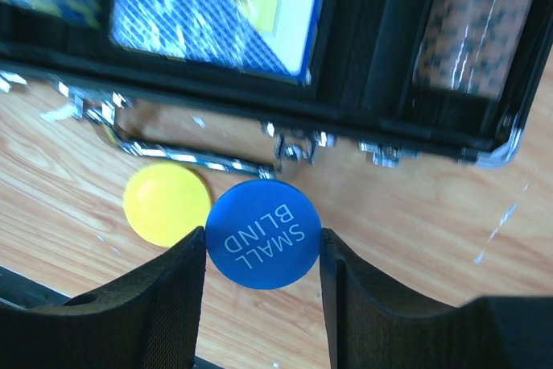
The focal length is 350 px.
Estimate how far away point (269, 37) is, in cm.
15.6
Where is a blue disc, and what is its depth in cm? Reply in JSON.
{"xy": [264, 221], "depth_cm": 14.4}
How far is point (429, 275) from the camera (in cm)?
21.7
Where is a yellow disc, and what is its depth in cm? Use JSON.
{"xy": [167, 199], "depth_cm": 19.8}
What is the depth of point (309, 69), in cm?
16.1
